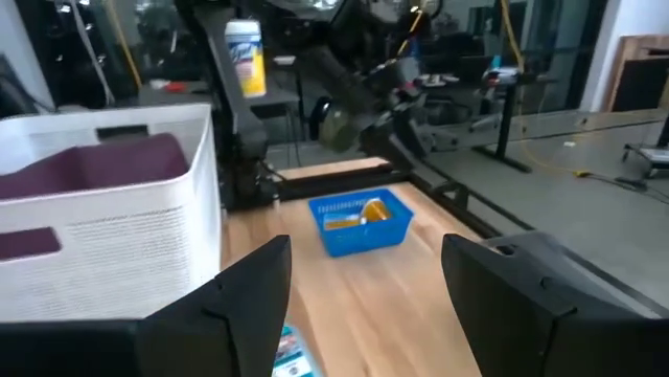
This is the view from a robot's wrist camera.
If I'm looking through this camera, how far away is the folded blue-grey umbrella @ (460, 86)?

I can't answer that: there isn't a folded blue-grey umbrella in the photo.

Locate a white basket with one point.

(115, 257)

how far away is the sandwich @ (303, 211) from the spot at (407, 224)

I'd need a view that shows the sandwich, and this one doesn't.

